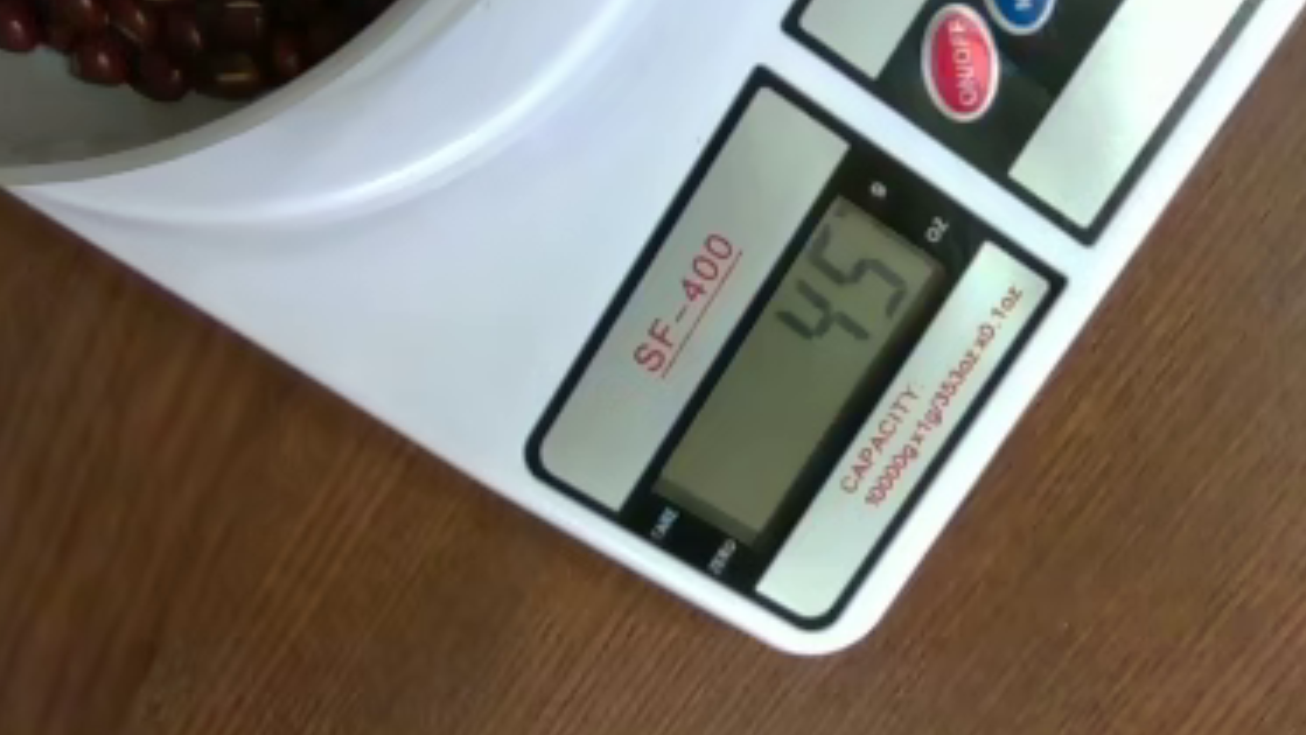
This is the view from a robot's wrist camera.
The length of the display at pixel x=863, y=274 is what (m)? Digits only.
0.052
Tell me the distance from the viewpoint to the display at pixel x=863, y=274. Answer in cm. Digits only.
16.9
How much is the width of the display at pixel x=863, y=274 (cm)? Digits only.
1.9
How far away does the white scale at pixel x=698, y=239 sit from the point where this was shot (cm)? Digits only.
16.6
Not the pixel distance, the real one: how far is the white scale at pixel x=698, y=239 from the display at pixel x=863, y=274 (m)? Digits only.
0.025
